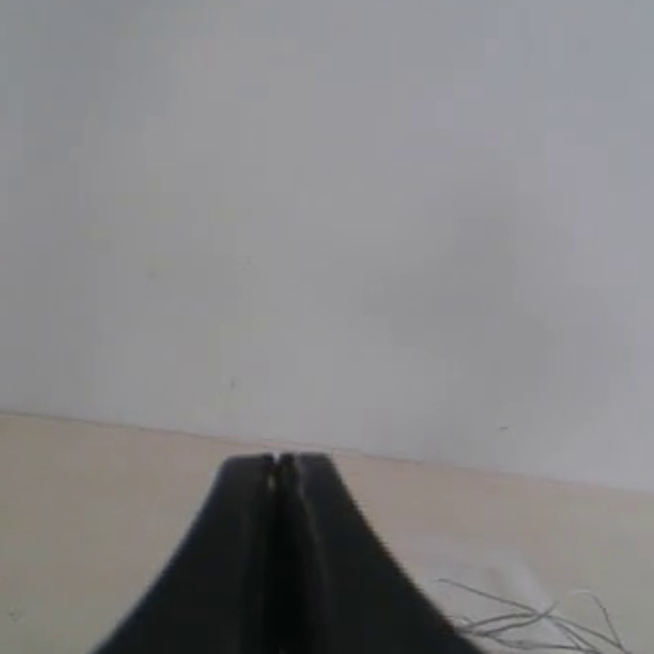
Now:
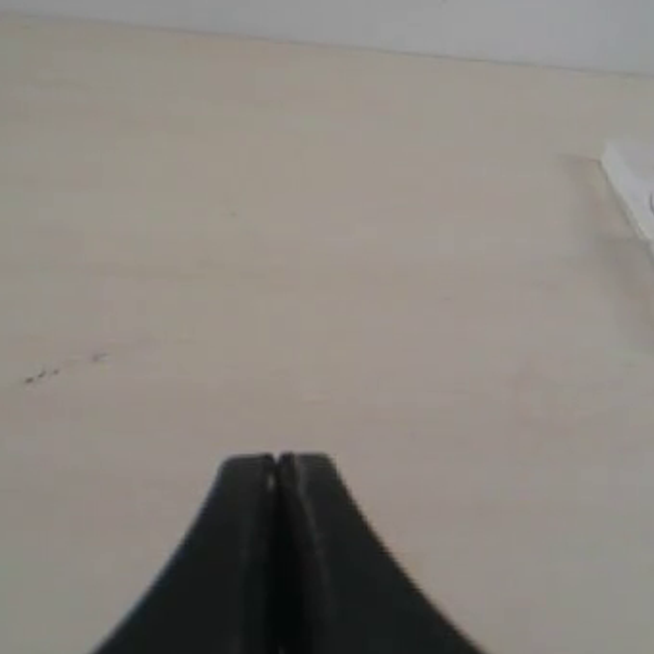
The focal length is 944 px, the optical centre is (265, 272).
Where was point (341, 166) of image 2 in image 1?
[127, 561]
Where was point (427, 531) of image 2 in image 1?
out of view
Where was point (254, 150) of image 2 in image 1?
[43, 544]
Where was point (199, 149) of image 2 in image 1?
out of view
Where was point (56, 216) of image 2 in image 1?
out of view
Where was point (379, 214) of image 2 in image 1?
hidden
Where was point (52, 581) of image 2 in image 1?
out of view
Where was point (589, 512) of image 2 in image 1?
out of view
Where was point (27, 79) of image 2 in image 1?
out of view
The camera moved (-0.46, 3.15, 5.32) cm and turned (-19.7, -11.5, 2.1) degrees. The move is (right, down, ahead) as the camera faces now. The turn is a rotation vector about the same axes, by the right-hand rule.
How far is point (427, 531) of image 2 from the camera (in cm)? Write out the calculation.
Match in image 1: out of view, so can't triangulate
Depth by eye ≈ 33.6 cm
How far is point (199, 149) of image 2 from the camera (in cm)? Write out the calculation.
Match in image 1: out of view, so can't triangulate
Depth by eye ≈ 53.5 cm
